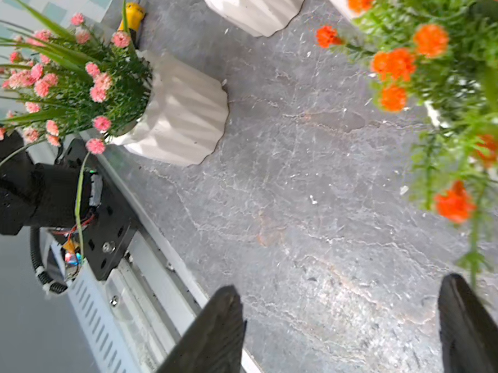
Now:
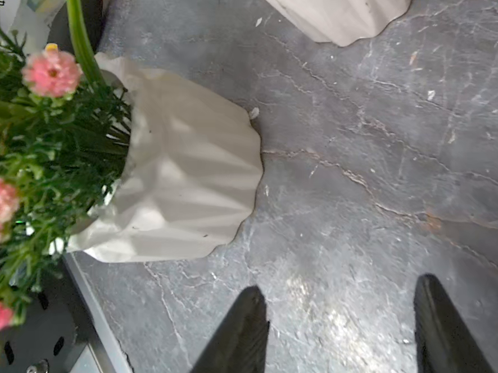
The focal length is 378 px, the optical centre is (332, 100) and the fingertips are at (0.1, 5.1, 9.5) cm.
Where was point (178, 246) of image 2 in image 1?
[181, 147]
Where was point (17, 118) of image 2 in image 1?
[105, 65]
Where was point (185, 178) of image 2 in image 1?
[181, 106]
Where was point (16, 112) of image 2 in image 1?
[105, 64]
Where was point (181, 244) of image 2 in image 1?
[183, 146]
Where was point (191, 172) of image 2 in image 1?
[184, 104]
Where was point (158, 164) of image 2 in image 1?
[166, 97]
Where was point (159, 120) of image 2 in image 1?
[166, 76]
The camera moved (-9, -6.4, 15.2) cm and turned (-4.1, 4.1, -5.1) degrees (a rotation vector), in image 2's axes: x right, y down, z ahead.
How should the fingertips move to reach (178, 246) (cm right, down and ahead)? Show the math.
In image 1: (181, 147)
Lens distortion: small
With the camera's turn undone = (181, 147) rotated by (4.1, -4.1, 5.1) degrees = (147, 106)
Shift in y = 106 - 246 = -140 px
Pixels from centre = 106 - 100 = 6 px
Depth = (focal length * move down - pixels from centre * move ahead) / shift = (378 * (-6.4) - 6 * 15.2) / (-140) = (-2419.2 - 91.2) / (-140) = -2510.4 / (-140) = 17.9 cm
Right of the camera ~ -7.3 cm
Down from the camera ~ 6.5 cm
Offset = (right, down, depth) - fingertips = (-7.3, 6.5, 17.9) - (0.1, 5.1, 9.5) = (-7.4, 1.4, 8.4) cm
Is that point where the fingertips would close? no
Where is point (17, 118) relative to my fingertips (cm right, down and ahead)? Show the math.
In image 1: (105, 65)
Lens distortion: small
With the camera's turn undone = (105, 65) rotated by (4.1, -4.1, 5.1) degrees = (69, 13)
Shift in y = 13 - 118 = -105 px
Pixels from centre = 13 - 100 = -87 px
Depth = (focal length * move down - pixels from centre * move ahead) / shift = (378 * (-6.4) - (-87) * 15.2) / (-105) = (-2419.2 - (-1322.4)) / (-105) = -1096.8 / (-105) = 10.4 cm
Right of the camera = (x - centre x) * depth / focal length = (17 - 332) * 10.4 / 378 = -8.7 cm
Down from the camera = (y - centre y) * depth / focal length = (118 - 100) * 10.4 / 378 = 0.5 cm
Offset = (right, down, depth) - fingertips = (-8.7, 0.5, 10.4) - (0.1, 5.1, 9.5) = (-8.8, -4.6, 0.9) cm
Is that point where the fingertips would close? no
